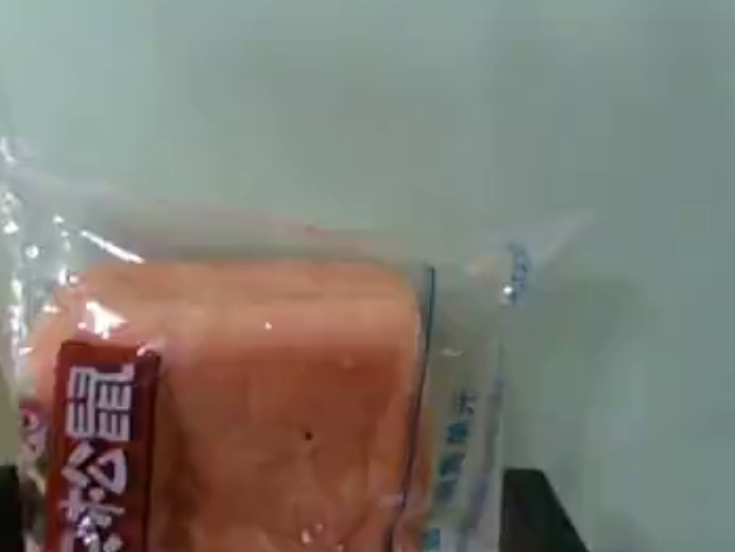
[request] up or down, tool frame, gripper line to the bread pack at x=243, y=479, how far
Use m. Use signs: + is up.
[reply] 0.006
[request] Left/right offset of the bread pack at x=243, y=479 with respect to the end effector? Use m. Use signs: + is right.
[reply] -0.003
